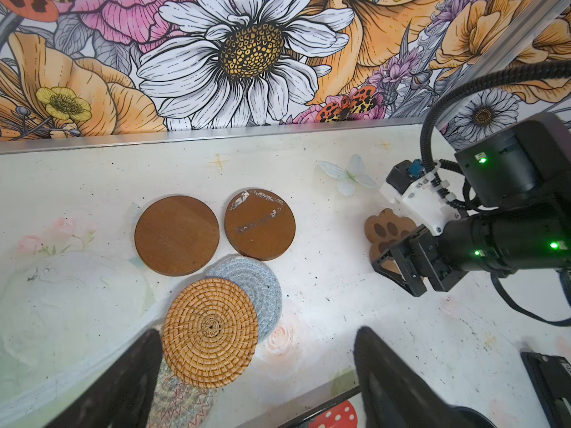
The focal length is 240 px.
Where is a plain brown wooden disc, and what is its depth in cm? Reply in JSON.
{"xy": [176, 236], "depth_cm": 32.6}
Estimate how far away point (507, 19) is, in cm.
48.8
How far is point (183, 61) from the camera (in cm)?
35.8
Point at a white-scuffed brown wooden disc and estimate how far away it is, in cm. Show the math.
Pixel: (260, 223)
Edges: (224, 213), (295, 235)
Apparent size = sqrt((295 - 224)^2 + (235 - 213)^2) = 74 px
Real size ≈ 11.0 cm
Depth = focal length * real size / apparent size = 240 * 11.0 / 74 = 35.7 cm
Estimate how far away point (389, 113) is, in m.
0.620
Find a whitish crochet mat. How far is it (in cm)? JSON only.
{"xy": [178, 400], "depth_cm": 24.8}
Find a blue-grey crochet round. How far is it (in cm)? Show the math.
Pixel: (260, 282)
Edges: (222, 257), (278, 321)
Apparent size = sqrt((278 - 222)^2 + (321 - 257)^2) = 85 px
Real size ≈ 10.7 cm
Depth = focal length * real size / apparent size = 240 * 10.7 / 85 = 30.2 cm
